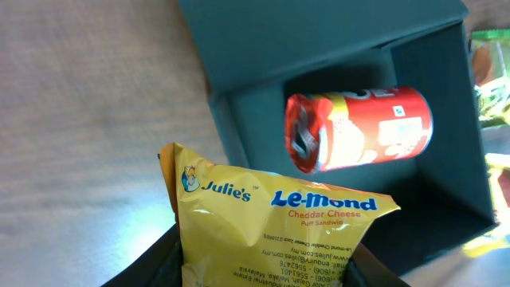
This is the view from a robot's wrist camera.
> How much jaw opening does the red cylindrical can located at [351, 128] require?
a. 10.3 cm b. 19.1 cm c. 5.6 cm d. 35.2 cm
c
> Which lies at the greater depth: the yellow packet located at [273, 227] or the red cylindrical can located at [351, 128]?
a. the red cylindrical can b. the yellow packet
a
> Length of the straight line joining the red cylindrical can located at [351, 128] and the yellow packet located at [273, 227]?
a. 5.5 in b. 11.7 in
a
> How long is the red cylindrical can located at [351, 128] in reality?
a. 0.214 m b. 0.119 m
b
